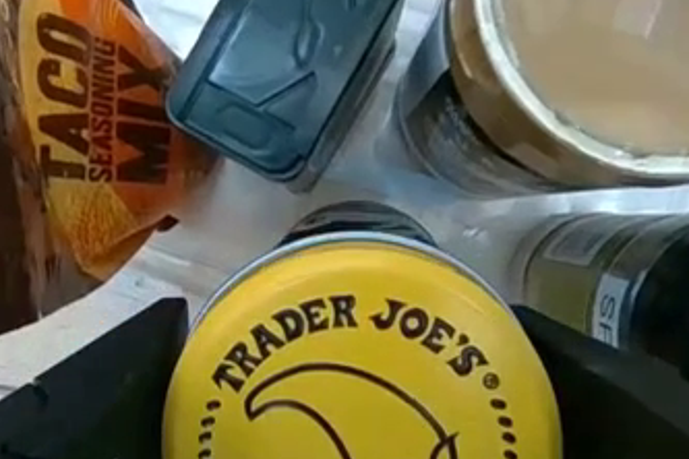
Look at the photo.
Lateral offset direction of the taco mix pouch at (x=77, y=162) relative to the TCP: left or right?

Confirmed: left.

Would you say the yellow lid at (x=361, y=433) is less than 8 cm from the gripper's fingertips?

yes

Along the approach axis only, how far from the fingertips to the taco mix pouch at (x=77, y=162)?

The taco mix pouch at (x=77, y=162) is 0.042 m ahead.

